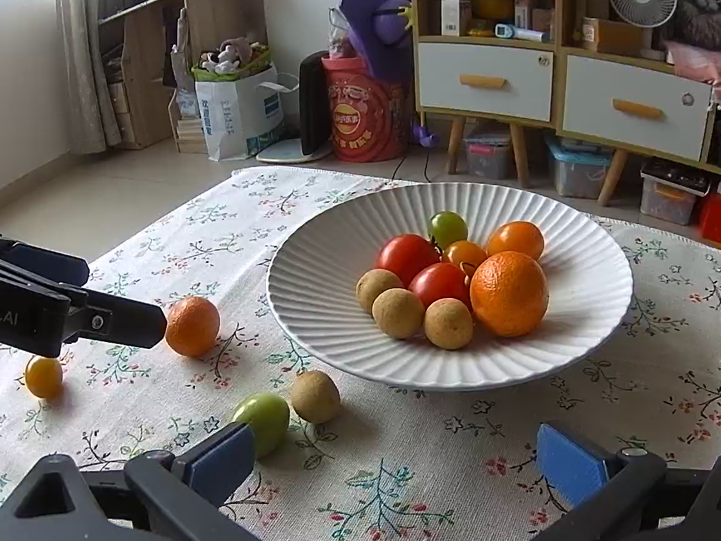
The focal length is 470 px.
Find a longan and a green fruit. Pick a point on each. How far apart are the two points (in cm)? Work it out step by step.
Longan: pixel (315, 395), depth ≈ 21.6 cm
Green fruit: pixel (263, 416), depth ≈ 20.4 cm
Gap across the image ≈ 2.4 cm
Depth gap = 21.6 − 20.4 = 1.2 cm
Total distance = √(gap across the image² + depth gap²) = √(2.4² + 1.2²) = 2.7 cm
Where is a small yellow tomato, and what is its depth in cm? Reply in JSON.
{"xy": [44, 376], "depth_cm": 23.4}
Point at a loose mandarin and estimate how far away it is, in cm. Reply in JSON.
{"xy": [193, 326], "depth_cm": 25.6}
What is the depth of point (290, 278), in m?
0.262
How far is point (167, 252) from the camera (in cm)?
37.7
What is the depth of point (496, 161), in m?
1.219
